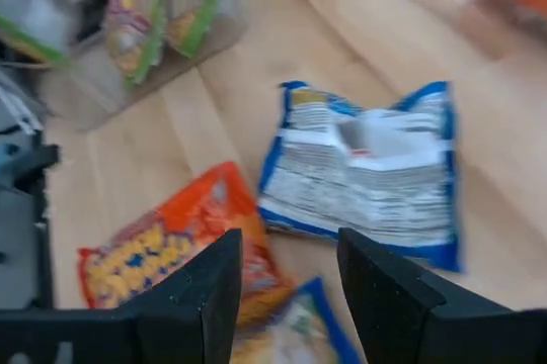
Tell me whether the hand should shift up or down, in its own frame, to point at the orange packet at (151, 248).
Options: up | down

down

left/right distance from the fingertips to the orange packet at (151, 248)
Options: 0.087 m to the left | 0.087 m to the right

0.087 m to the left

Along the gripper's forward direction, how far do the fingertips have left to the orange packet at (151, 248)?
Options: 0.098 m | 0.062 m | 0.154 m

0.098 m

